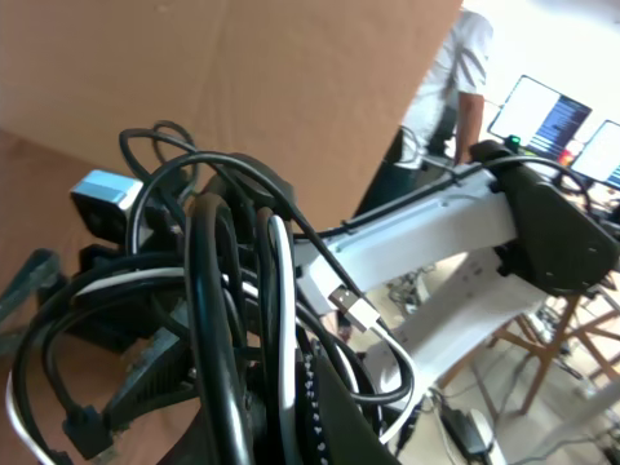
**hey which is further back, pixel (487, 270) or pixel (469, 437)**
pixel (469, 437)

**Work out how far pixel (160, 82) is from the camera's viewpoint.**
approx. 32.4 inches

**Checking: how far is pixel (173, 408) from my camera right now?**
approx. 20.6 inches

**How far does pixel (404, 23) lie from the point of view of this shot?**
approx. 31.2 inches

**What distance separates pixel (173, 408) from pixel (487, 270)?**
approx. 16.1 inches

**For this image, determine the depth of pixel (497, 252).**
approx. 14.8 inches

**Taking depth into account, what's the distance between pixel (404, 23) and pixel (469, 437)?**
approx. 67.3 inches

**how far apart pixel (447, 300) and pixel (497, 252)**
approx. 2.8 inches

